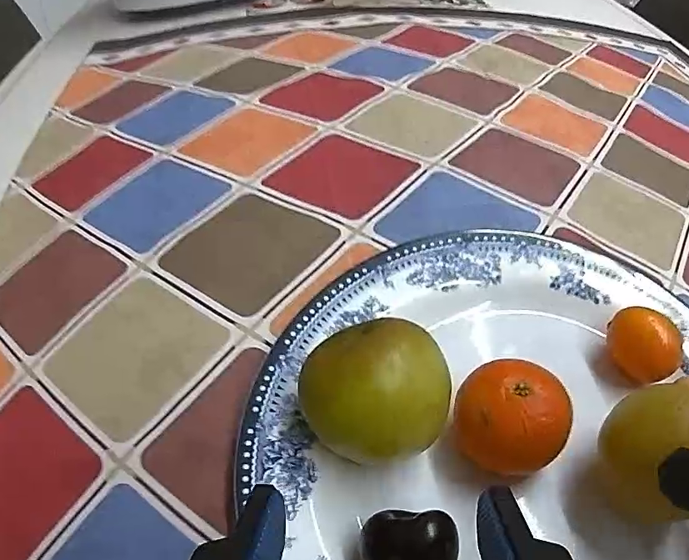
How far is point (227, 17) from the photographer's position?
511mm

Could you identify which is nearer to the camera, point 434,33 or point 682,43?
point 434,33

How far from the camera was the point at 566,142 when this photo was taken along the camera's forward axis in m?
0.32

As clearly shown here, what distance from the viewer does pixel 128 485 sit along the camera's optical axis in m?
0.17

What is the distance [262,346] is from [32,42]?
0.78 metres

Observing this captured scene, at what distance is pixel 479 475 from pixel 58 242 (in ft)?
0.82

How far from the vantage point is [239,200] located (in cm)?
27.5

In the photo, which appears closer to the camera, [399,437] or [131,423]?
[399,437]

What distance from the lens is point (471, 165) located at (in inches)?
11.66

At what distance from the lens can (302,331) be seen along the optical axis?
196 millimetres

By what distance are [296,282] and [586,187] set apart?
18.7cm

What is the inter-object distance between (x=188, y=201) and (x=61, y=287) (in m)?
0.08

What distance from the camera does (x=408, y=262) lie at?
0.727ft

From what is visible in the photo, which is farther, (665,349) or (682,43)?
(682,43)

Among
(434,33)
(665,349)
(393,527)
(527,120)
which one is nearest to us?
(393,527)

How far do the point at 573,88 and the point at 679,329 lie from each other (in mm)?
272

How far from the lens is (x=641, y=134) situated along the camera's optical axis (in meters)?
0.34

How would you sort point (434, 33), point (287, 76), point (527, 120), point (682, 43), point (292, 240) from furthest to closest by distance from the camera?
point (682, 43)
point (434, 33)
point (287, 76)
point (527, 120)
point (292, 240)

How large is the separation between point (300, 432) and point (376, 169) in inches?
6.76

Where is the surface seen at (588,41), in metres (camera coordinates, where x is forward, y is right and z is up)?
(0.498, 0.269, 0.287)

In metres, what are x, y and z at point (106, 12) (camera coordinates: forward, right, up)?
(0.598, -0.334, 0.389)

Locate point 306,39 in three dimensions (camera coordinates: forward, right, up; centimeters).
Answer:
(44.4, -3.8, 22.7)

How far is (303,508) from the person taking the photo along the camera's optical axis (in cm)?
15.2
